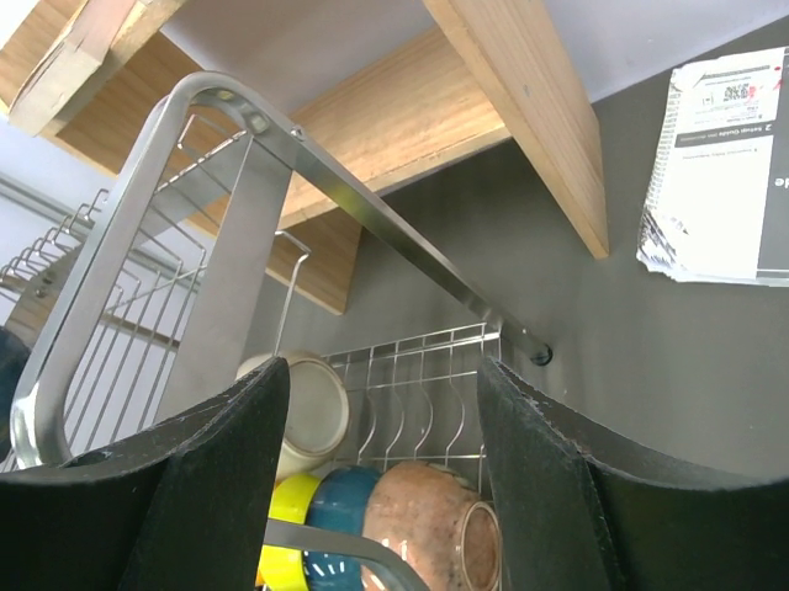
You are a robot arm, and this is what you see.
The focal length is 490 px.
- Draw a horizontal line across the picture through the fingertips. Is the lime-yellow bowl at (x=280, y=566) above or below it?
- below
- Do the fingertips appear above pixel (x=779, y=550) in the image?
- yep
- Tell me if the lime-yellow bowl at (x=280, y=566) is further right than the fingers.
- nope
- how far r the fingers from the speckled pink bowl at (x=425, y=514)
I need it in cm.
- 23.1 cm
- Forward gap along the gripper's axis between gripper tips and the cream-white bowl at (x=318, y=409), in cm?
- 16.6 cm
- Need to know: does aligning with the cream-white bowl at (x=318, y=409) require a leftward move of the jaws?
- yep
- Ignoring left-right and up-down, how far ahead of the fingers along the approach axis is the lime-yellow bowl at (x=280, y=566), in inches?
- 0.4 in
